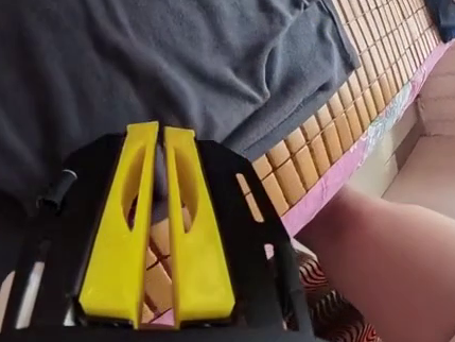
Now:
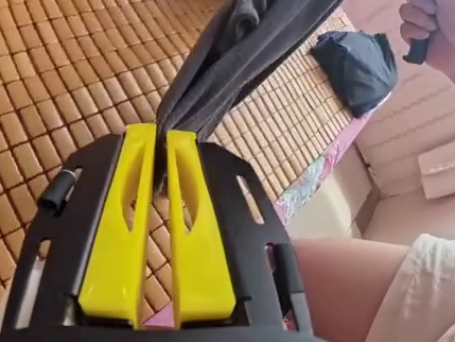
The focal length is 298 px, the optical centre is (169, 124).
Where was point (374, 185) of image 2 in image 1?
[420, 118]
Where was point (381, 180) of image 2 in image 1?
[427, 114]
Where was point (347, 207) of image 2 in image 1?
[390, 139]
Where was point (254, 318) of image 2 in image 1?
on the gripper
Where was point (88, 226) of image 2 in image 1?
on the gripper
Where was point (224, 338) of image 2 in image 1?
on the gripper
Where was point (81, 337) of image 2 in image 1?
on the gripper
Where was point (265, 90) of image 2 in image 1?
out of view
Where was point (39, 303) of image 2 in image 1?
on the gripper
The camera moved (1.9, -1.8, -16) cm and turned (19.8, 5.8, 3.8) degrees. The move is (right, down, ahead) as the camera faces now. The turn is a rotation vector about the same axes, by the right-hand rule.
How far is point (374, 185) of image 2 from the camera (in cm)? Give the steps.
In image 1: (420, 118)
Lens distortion: too large to triangulate
Depth by eye ≈ 168.9 cm
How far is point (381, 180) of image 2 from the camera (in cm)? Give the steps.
In image 1: (427, 114)
Lens distortion: too large to triangulate
Depth by eye ≈ 167.7 cm
